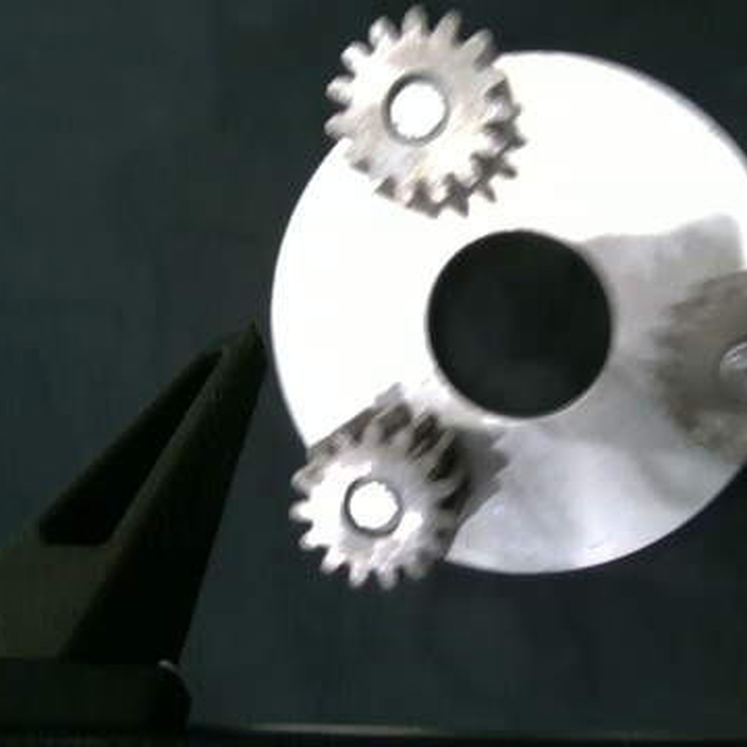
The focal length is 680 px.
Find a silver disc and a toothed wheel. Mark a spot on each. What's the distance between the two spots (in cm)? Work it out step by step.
Silver disc: pixel (633, 185), depth ≈ 17.1 cm
Toothed wheel: pixel (380, 480), depth ≈ 16.1 cm
Gap across the image ≈ 9.7 cm
Depth gap = 17.1 - 16.1 = 1.0 cm
Straight-line distance = √(gap across the image² + depth gap²) = √(9.7² + 1.0²) = 9.8 cm
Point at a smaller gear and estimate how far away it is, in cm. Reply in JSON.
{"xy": [741, 322], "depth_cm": 14.9}
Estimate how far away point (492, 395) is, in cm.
18.8
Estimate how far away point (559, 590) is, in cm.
19.6
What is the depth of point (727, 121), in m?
0.172
